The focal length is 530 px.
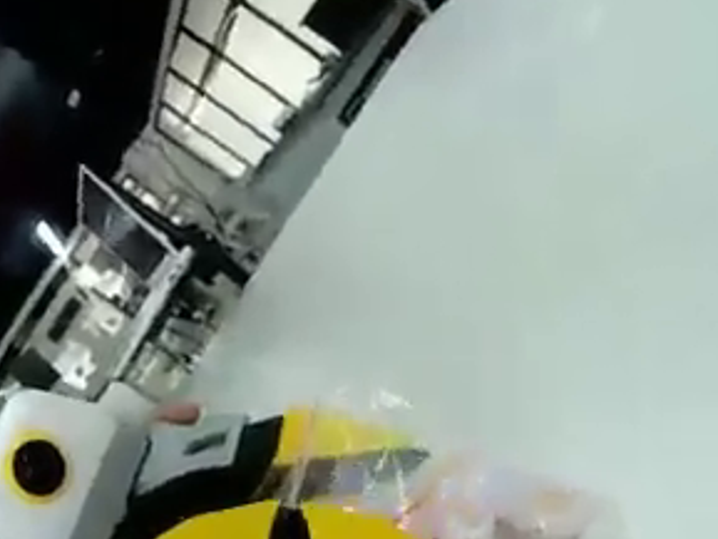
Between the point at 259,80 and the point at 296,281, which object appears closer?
the point at 296,281

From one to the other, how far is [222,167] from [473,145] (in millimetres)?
5844

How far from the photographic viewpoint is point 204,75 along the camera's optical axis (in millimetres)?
4992

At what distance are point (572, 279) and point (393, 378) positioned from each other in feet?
0.431

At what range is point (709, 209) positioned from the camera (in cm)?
17.9

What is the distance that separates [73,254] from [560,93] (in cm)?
631.7

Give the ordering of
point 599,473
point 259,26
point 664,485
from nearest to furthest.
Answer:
point 664,485 → point 599,473 → point 259,26

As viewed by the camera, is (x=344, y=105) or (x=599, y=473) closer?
(x=599, y=473)

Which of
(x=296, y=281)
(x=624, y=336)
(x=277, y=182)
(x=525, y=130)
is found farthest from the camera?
(x=277, y=182)

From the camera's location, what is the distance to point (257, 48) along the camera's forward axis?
14.636 feet

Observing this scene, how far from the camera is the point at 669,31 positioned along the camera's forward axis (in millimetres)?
268

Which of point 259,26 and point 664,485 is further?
point 259,26

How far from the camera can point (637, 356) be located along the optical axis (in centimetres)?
17.5

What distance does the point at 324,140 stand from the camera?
258.2 centimetres

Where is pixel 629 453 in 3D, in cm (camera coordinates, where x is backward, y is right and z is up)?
(-15.1, 9.3, -6.0)

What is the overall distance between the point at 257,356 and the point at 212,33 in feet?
15.433

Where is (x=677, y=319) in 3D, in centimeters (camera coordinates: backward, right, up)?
(-16.8, 11.9, -1.8)

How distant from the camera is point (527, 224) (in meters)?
0.297

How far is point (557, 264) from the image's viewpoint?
25.2 centimetres

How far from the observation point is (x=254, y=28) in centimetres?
426.5

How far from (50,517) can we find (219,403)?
0.440m

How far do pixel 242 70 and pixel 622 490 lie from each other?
17.024 ft

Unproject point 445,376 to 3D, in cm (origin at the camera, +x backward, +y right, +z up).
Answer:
(-27.4, 4.7, -5.7)
